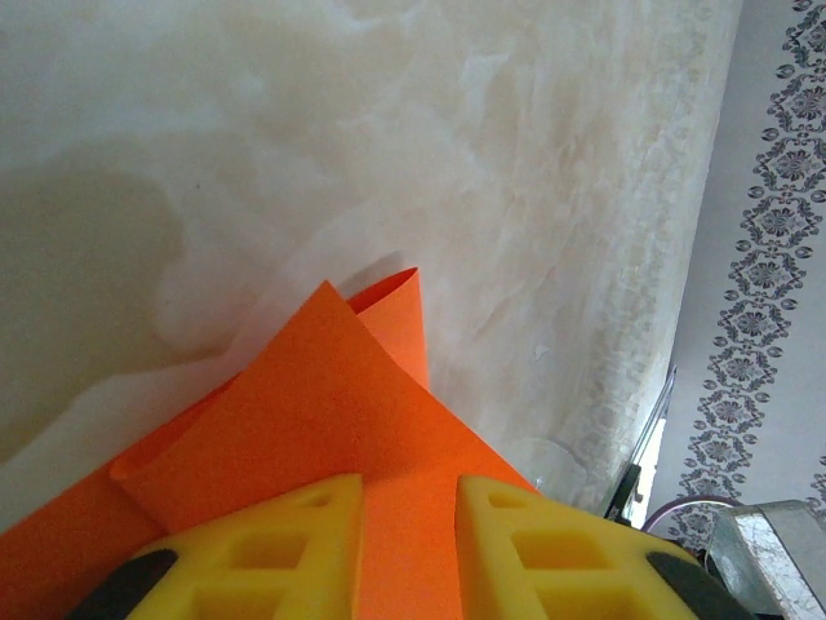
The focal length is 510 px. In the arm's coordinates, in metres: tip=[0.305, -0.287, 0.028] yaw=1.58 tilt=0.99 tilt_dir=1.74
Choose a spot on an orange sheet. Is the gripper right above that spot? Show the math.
Orange sheet: pixel (333, 401)
Where the gripper would land: (393, 492)
Offset right in the image ~ -0.012 m
Offset up in the image ~ 0.024 m
Image right, in the arm's axes = (cos(yaw), sin(yaw)) = (cos(1.58), sin(1.58)) = (-0.009, 1.000)
Image up, in the arm's axes = (-sin(yaw), cos(yaw)) = (-1.000, -0.009)
Move = offset right * image right + offset up * image up = -0.012 * (-0.009, 1.000) + 0.024 * (-1.000, -0.009) = (-0.024, -0.012) m
New position = tip + move = (0.305, -0.287) + (-0.024, -0.012) = (0.281, -0.299) m
Distance to move = sqrt((-0.024)**2 + (-0.012)**2) = 0.027 m
Lined up (within 0.02 m)? 0.027 >= 0.02, so no
